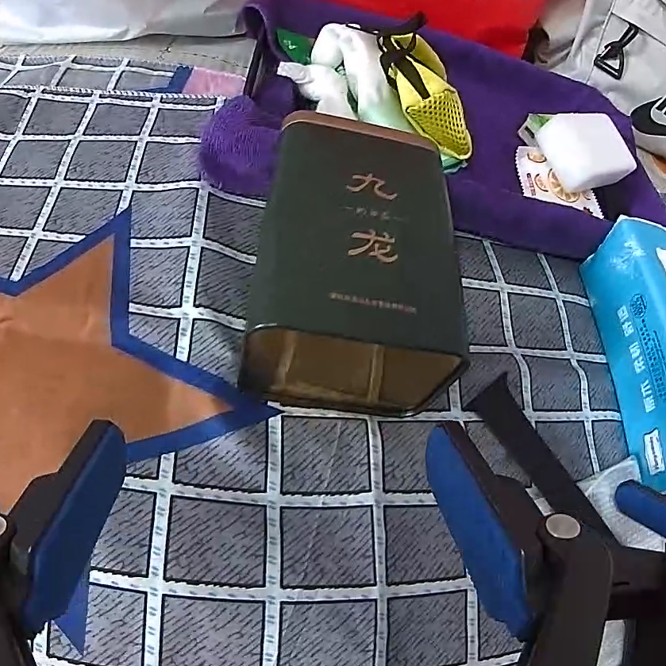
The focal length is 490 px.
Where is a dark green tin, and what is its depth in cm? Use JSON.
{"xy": [357, 258], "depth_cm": 17.2}
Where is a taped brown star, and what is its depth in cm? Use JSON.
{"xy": [24, 361], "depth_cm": 19.1}
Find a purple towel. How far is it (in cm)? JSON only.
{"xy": [524, 202], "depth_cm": 25.2}
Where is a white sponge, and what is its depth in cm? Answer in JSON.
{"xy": [587, 147], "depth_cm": 27.2}
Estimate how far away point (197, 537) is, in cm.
16.6
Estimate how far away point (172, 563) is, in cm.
15.9
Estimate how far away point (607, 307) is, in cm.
24.7
